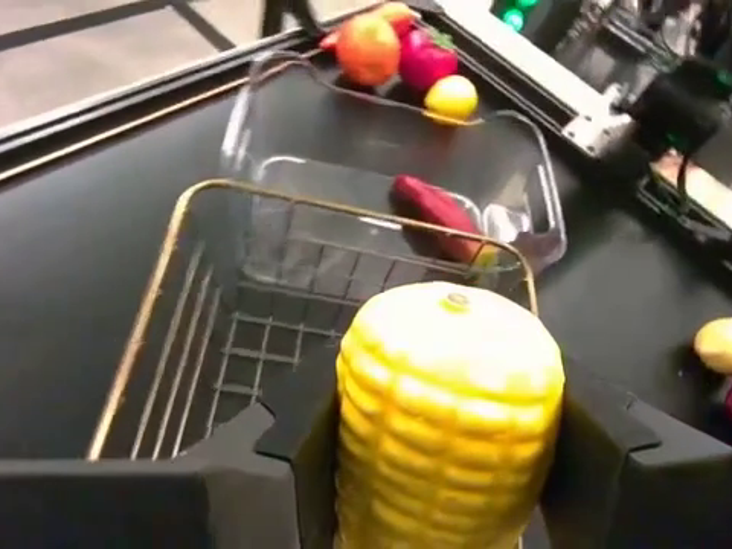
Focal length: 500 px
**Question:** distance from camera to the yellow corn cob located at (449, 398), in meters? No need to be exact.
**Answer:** Around 0.07 meters.

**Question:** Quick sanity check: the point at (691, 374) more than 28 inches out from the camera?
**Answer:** Nope

